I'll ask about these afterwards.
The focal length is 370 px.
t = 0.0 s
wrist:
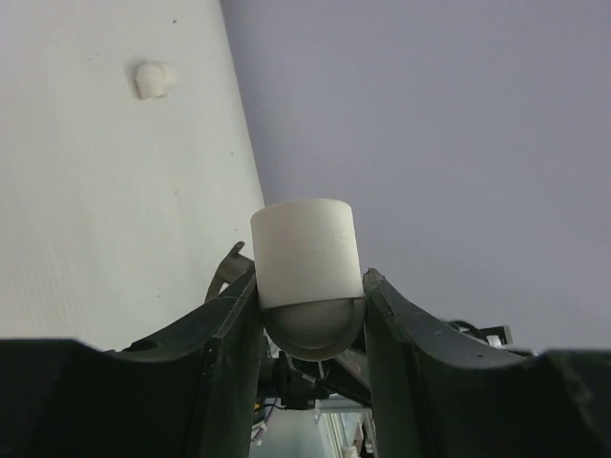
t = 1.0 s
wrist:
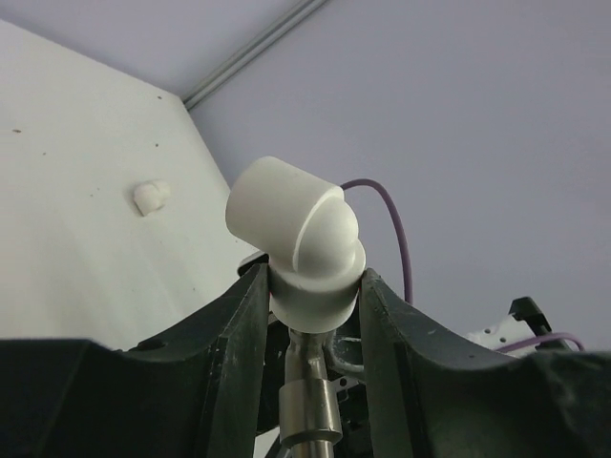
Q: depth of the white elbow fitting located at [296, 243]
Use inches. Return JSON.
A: {"result_in": 4.8}
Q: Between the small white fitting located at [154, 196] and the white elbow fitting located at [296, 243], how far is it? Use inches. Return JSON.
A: {"result_in": 19.0}
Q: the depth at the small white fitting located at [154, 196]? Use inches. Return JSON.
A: {"result_in": 21.5}
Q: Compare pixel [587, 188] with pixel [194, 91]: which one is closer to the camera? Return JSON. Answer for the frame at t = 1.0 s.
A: {"result": "pixel [587, 188]"}
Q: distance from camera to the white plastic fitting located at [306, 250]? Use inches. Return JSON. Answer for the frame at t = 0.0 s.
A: {"result_in": 4.7}
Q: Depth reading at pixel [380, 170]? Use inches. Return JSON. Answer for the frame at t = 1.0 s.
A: {"result_in": 32.1}
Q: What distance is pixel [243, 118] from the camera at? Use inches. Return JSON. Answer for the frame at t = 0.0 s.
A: {"result_in": 31.4}
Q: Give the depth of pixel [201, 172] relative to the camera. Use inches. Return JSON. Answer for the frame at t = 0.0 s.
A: {"result_in": 24.1}
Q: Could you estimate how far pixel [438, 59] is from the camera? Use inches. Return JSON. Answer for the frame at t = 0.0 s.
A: {"result_in": 28.5}
